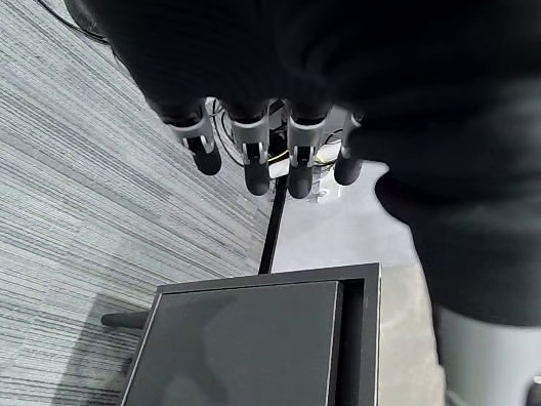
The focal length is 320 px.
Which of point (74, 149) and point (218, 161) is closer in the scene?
point (218, 161)

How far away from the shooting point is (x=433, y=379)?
24.2 cm

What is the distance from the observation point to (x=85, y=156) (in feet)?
2.335

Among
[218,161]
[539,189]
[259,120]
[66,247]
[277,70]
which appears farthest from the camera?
[66,247]

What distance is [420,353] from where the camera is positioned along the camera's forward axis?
25.7 centimetres

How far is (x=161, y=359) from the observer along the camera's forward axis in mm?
447

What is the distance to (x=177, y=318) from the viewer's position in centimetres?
46.6

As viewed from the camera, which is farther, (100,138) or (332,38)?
(100,138)

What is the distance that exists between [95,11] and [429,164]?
0.252ft

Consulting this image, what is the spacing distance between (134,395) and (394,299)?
0.392 metres

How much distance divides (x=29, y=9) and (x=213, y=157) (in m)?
0.758

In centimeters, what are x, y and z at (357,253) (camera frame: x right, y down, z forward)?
(23.2, 13.7, 84.0)

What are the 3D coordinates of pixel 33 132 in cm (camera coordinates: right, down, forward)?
(-45.3, -13.2, 64.9)

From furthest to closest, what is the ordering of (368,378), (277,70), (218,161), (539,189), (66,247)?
(66,247) > (368,378) > (218,161) > (277,70) > (539,189)

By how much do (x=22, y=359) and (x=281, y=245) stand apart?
26.10 inches

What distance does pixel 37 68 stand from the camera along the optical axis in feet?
2.214

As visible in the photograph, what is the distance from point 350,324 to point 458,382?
23.5cm

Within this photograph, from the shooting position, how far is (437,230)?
0.071 m

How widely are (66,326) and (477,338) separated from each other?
73.8 centimetres

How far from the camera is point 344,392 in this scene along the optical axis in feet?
0.915

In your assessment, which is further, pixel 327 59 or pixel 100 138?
pixel 100 138

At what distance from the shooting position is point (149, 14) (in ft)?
0.228

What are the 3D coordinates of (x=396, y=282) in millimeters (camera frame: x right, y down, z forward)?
(121, 77, 299)
